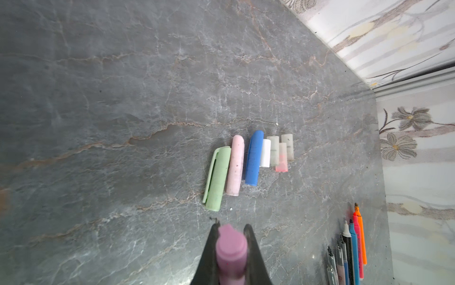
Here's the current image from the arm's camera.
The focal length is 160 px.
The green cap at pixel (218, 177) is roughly 1.8 centimetres across.
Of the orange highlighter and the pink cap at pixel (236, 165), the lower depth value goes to the pink cap.
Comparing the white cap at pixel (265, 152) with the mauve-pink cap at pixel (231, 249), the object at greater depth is the white cap.
